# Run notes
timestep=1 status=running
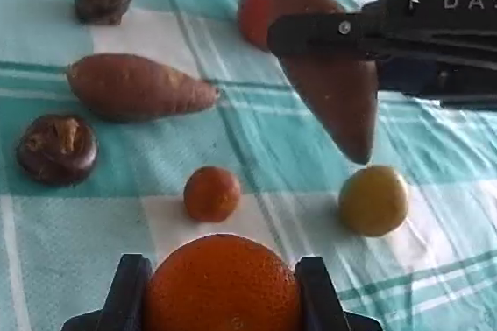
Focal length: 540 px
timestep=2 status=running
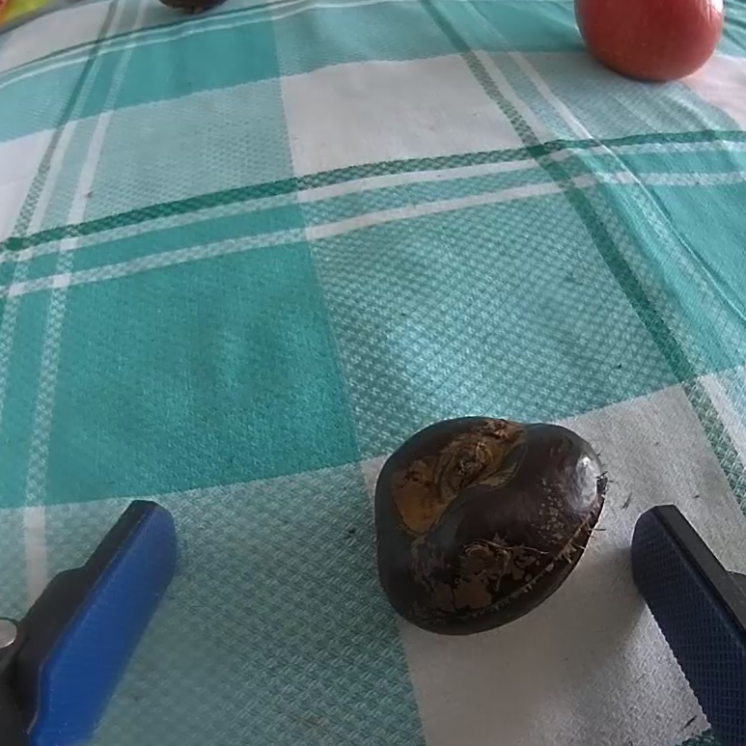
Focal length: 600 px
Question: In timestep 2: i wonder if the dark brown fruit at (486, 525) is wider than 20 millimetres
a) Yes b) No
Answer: a

